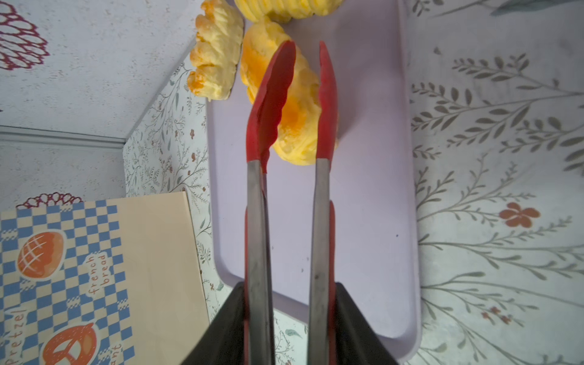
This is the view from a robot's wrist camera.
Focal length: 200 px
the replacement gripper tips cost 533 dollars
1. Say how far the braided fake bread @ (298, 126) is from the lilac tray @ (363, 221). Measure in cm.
9.2
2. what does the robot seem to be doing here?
picking up or placing bread-like items
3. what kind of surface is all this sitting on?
a white cloth with a leafy floral print
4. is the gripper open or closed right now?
the gripper is partly open, with a gap between its two tips.
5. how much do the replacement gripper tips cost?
533 dollars
